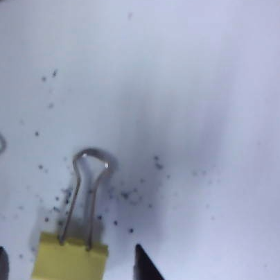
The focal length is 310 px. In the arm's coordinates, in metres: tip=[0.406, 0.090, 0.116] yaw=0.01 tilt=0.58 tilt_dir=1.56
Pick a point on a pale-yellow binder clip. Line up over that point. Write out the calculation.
Pale-yellow binder clip: pixel (69, 262)
Where the gripper would land: (80, 224)
Offset right in the picture ≈ -0.003 m
Offset up in the picture ≈ -0.011 m
Picture right, in the arm's axes = (cos(yaw), sin(yaw)) = (cos(0.01), sin(0.01)) = (1.000, 0.010)
Picture up, in the arm's axes = (-sin(yaw), cos(yaw)) = (-0.010, 1.000)
Move = offset right × picture right + offset up × picture up = -0.003 × (1.000, 0.010) + (-0.011) × (-0.010, 1.000) = (-0.003, -0.011) m
New position = tip + move = (0.406, 0.090) + (-0.003, -0.011) = (0.403, 0.079) m
Length of the move = √((-0.003)² + (-0.011)²) = 0.011 m
Already lined up (within 0.02 m)? 0.011 < 0.02, so yes
